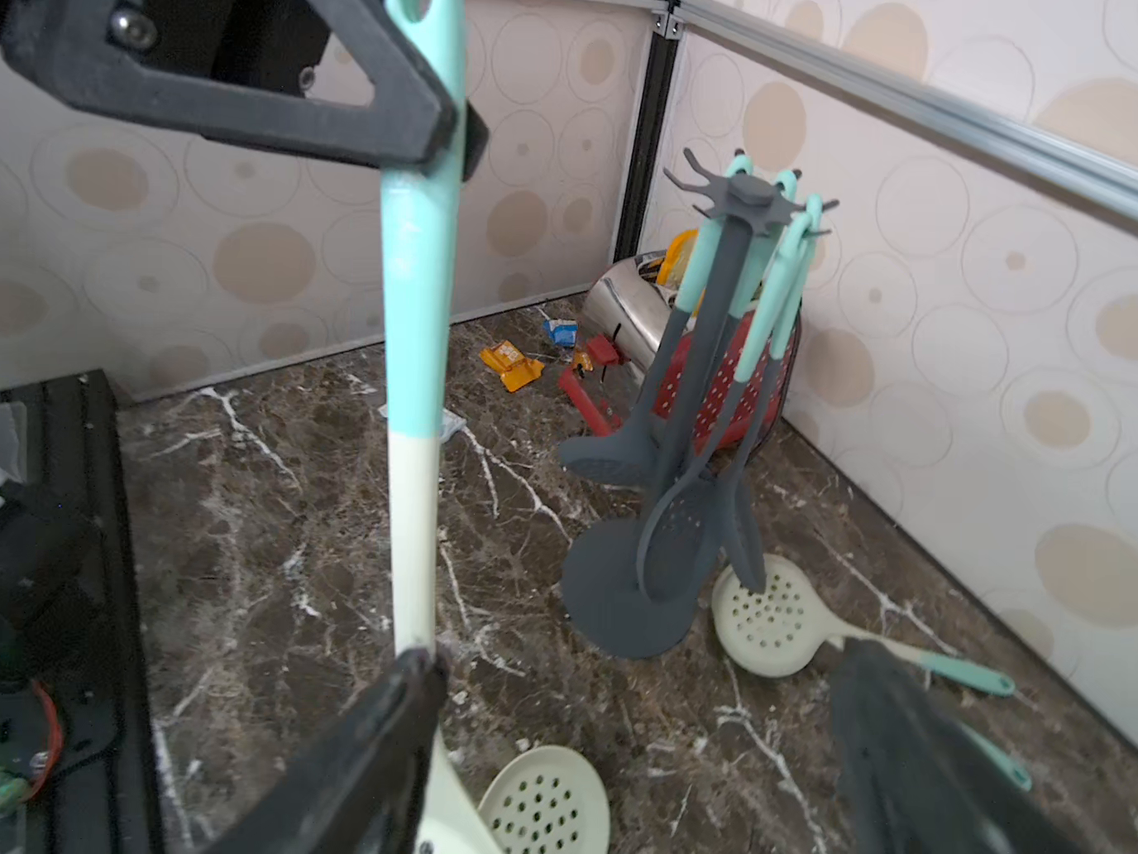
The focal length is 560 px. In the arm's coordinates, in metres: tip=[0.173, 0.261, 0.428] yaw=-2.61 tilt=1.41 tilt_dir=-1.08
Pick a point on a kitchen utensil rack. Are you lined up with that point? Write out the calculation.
Kitchen utensil rack: pixel (717, 274)
Spot straight below the gripper: below the image
Error right in the image: about 0.059 m
Error up in the image: about 0.258 m
Image right, in the arm's axes = (cos(yaw), sin(yaw)) = (cos(-2.61), sin(-2.61)) = (-0.862, -0.507)
Image up, in the arm's axes = (-sin(yaw), cos(yaw)) = (0.507, -0.862)
Move = error right * image right + error up * image up = 0.059 * (-0.862, -0.507) + 0.258 * (0.507, -0.862) = (0.080, -0.252) m
Goal = tip + move = (0.173, 0.261) + (0.080, -0.252) = (0.253, 0.009) m
Distance to move = sqrt(0.080^2 + (-0.252)^2) = 0.264 m
Lined up (within 0.02 m)? 0.264 >= 0.02, so no
